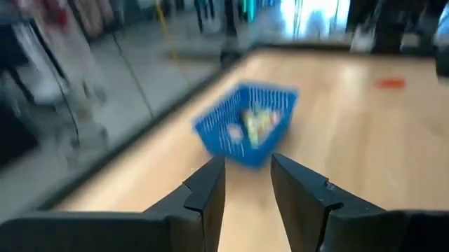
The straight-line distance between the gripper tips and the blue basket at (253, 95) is 31.7 centimeters.
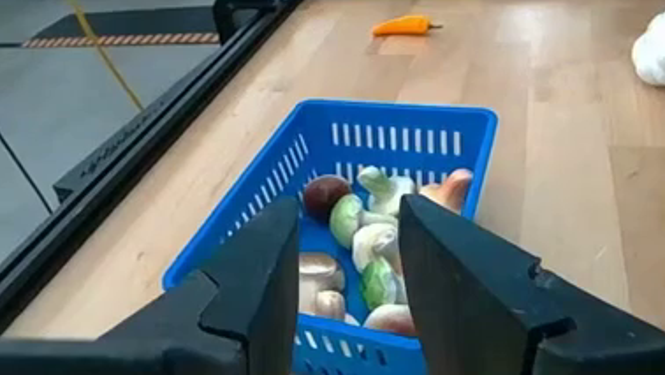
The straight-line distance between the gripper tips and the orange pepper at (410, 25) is 44.2 centimeters.
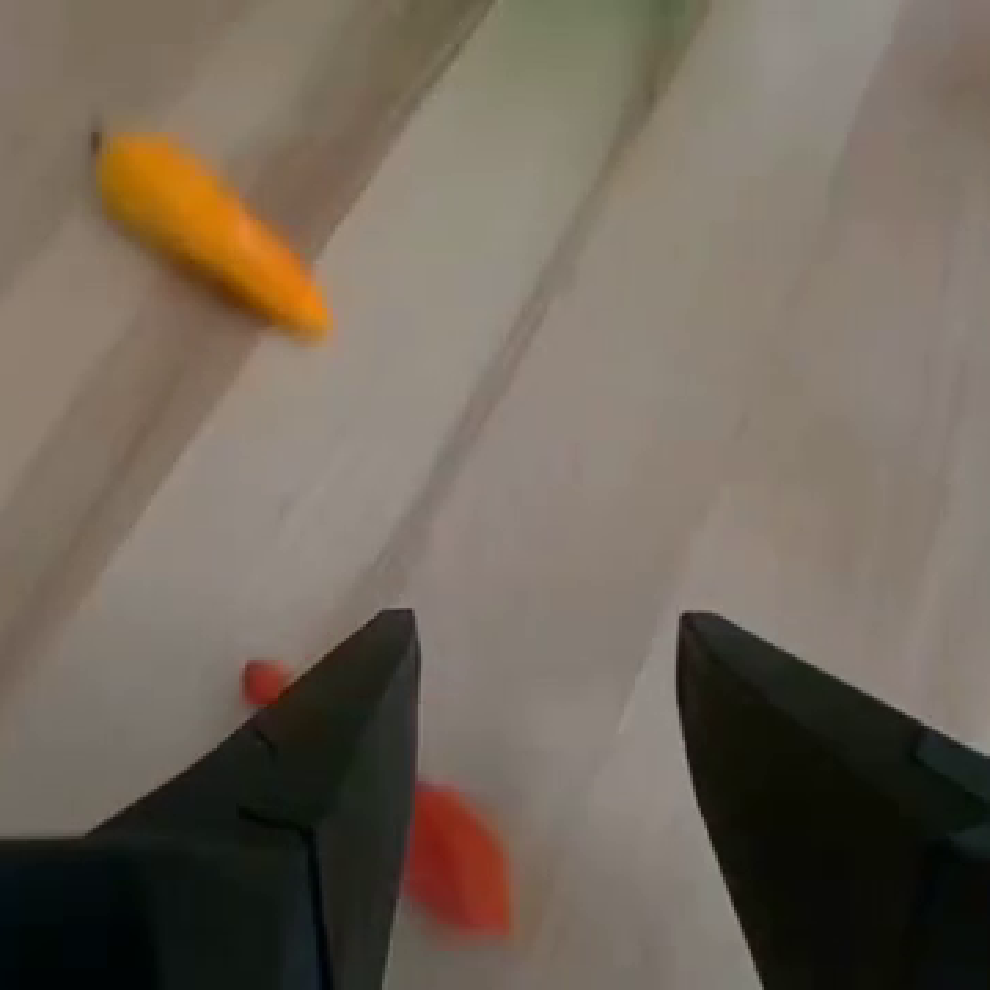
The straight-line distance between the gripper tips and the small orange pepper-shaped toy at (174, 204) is 11.6 centimeters.
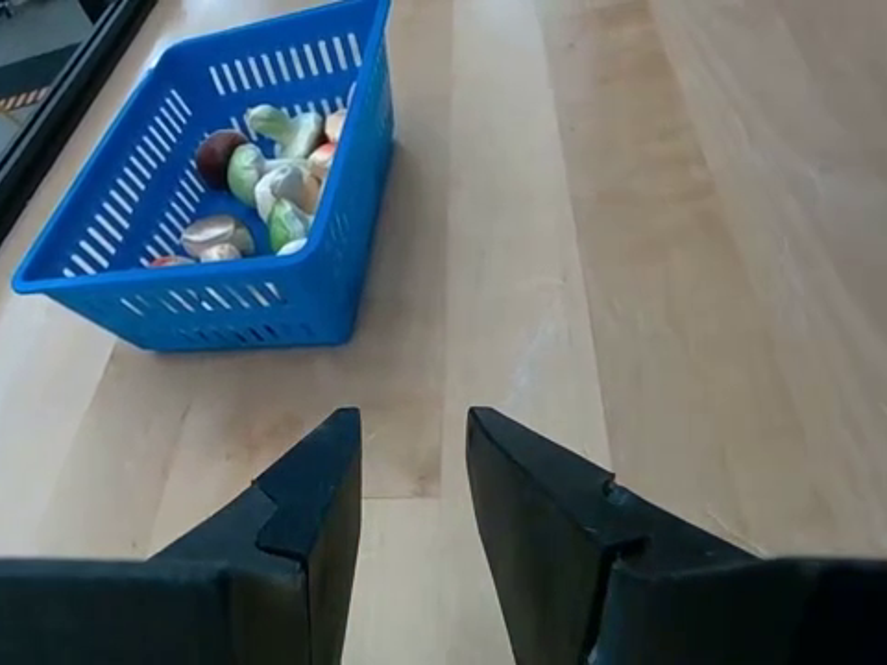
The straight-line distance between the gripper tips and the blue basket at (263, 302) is 9.4 centimeters.
